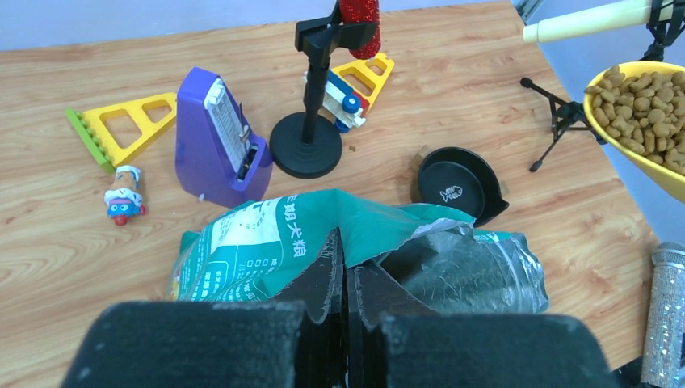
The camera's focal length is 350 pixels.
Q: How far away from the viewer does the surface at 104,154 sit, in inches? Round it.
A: approx. 18 inches
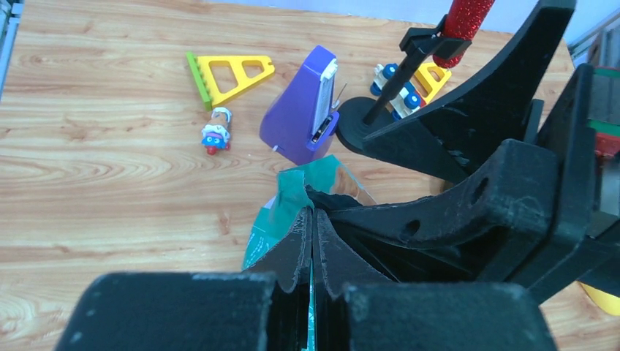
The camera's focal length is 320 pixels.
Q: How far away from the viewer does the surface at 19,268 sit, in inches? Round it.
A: approx. 16 inches
